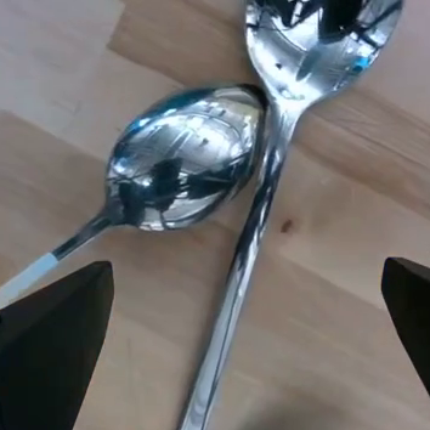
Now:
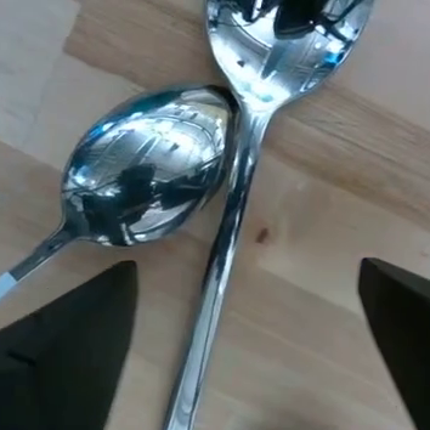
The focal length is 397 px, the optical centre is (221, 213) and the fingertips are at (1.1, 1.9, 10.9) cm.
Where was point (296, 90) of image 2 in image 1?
[328, 91]
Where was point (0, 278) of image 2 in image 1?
[42, 258]
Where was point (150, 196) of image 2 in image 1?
[177, 187]
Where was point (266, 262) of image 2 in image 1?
[289, 252]
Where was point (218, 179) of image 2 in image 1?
[247, 173]
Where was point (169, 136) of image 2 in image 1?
[200, 132]
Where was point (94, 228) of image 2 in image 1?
[129, 215]
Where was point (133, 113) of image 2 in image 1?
[167, 109]
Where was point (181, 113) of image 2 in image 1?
[211, 110]
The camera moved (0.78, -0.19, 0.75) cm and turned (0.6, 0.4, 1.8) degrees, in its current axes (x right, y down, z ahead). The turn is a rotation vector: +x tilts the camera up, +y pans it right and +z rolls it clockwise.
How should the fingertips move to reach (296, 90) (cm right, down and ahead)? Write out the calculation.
Same point in image 1: (328, 91)
Lens distortion: small
With the camera's turn undone = (328, 91) rotated by (-0.6, -0.4, -1.8) degrees = (321, 93)
Shift in x = 321 - 296 = 25 px
Pixels from centre = 321 - 221 = 100 px
Depth = (focal length * move right - pixels from centre * move ahead) / shift = (397 * 0.78 - 100 * 0.75) / 25 = (309.66 - 75) / 25 = 234.66 / 25 = 9.4 cm
Right of the camera = (x - centre x) * depth / focal length = (296 - 221) * 9.4 / 397 = 1.8 cm
Down from the camera = (y - centre y) * depth / focal length = (90 - 213) * 9.4 / 397 = -2.9 cm
From the fingertips = (right, down, depth) - fingertips = (1.8, -2.9, 9.4) - (1.1, 1.9, 10.9) = (0.7, -4.8, -1.5) cm
Between the fingers? no
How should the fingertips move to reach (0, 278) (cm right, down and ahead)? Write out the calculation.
Same point in image 1: (42, 258)
Lens distortion: small
With the camera's turn undone = (42, 258) rotated by (-0.6, -0.4, -1.8) degrees = (40, 268)
Shift in x = 40 - 0 = 40 px
Pixels from centre = 40 - 221 = -181 px
Depth = (focal length * move right - pixels from centre * move ahead) / shift = (397 * 0.78 - (-181) * 0.75) / 40 = (309.66 - (-135.75)) / 40 = 445.41 / 40 = 11.1 cm
Right of the camera = (x - centre x) * depth / focal length = (0 - 221) * 11.1 / 397 = -6.2 cm
Down from the camera = (y - centre y) * depth / focal length = (278 - 213) * 11.1 / 397 = 1.8 cm
From the fingertips = (right, down, depth) - fingertips = (-6.2, 1.8, 11.1) - (1.1, 1.9, 10.9) = (-7.3, -0.1, 0.2) cm
Between the fingers? no
